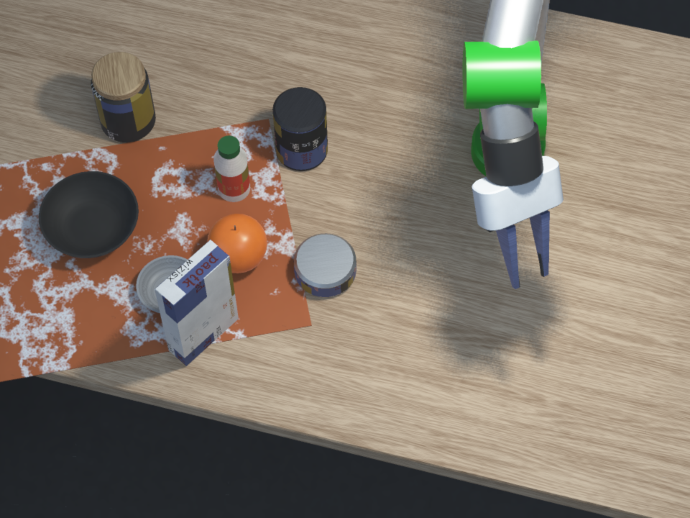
From the lens, the jar at pixel (123, 97) is about 2.44 metres away.
The range from the camera to the bottle at pixel (231, 170) is 2.42 metres.
The range from the camera to the bowl at pixel (88, 214) is 2.48 metres.
In the real scene, the spot at (627, 367) and the bowl at pixel (88, 214) are separated by 0.77 metres, point to point.
Between the can at pixel (300, 129) and the spot at (669, 18), the lens is nearest to the can at pixel (300, 129).
